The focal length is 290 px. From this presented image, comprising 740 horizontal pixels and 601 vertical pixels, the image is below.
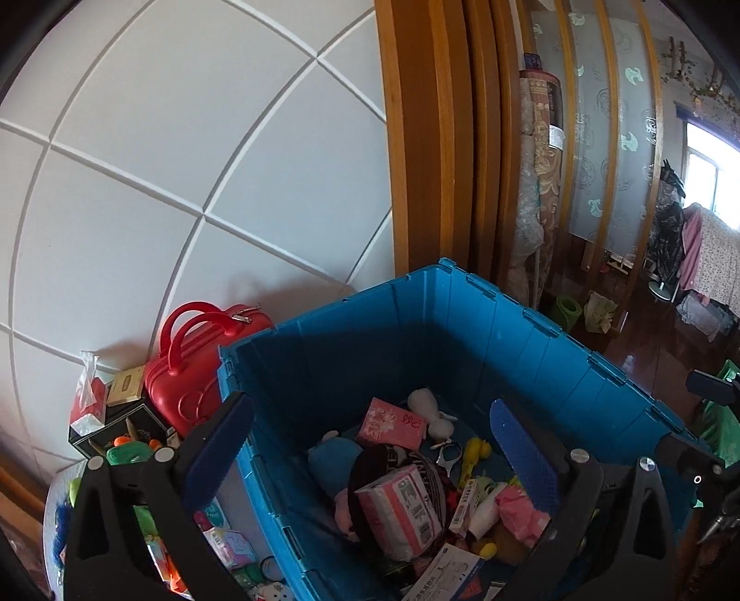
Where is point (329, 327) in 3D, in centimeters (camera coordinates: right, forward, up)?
(-6.1, 43.1, -2.1)

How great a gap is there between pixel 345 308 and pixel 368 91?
542 mm

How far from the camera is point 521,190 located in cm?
85.2

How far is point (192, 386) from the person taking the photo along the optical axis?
416 mm

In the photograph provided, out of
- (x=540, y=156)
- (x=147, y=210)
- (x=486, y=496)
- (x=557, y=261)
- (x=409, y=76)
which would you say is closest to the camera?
(x=486, y=496)

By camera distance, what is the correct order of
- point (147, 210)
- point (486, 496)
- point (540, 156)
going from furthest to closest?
point (540, 156) > point (147, 210) > point (486, 496)

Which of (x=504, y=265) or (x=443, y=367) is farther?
(x=504, y=265)

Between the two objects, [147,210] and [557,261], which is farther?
[557,261]

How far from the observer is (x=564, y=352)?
0.314 meters

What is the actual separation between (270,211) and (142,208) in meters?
0.284

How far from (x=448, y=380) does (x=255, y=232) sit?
0.520 m

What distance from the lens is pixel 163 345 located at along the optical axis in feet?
1.449

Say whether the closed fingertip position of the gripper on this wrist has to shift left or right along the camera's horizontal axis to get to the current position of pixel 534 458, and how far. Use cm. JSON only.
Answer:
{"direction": "right", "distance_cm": 5.4}

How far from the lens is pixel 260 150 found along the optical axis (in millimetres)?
482

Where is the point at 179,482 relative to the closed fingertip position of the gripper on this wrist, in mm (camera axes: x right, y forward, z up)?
(-55, -73, -15)

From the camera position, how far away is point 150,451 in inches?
14.92

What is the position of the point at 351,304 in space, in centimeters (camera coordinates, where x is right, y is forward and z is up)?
(-2.8, 43.5, 1.3)

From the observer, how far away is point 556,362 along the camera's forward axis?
1.077 ft

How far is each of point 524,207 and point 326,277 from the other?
752 millimetres

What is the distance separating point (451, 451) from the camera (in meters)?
0.489

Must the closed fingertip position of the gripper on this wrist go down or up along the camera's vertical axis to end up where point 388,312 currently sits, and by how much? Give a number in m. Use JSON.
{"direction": "up", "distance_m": 0.036}

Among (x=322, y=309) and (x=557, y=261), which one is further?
(x=557, y=261)

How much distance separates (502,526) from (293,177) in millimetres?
764

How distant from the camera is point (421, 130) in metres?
0.545

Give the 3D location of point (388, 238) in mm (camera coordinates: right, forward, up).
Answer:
(55, 795, 215)

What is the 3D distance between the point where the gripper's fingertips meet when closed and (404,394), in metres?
0.485

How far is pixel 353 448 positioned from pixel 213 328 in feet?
1.122
